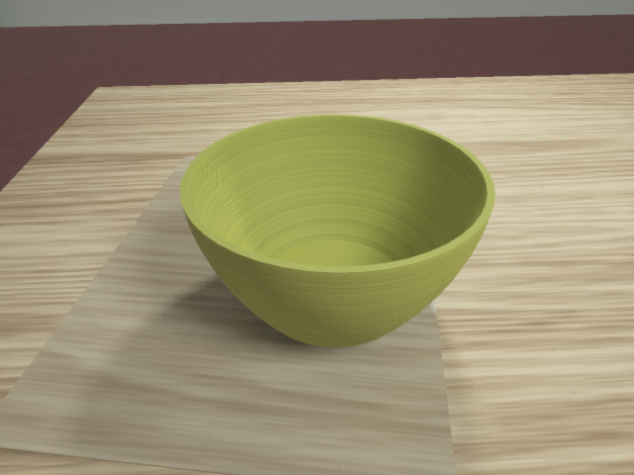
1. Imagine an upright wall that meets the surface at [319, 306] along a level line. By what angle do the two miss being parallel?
Approximately 14°.
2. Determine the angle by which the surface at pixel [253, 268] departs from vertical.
Approximately 5°.
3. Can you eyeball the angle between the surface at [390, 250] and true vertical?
Approximately 33°.
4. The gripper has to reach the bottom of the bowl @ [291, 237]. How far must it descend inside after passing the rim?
Approximately 4.1 inches.
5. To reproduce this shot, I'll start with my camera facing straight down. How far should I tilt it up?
Approximately 53°.
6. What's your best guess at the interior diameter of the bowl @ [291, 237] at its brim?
Approximately 7.8 inches.
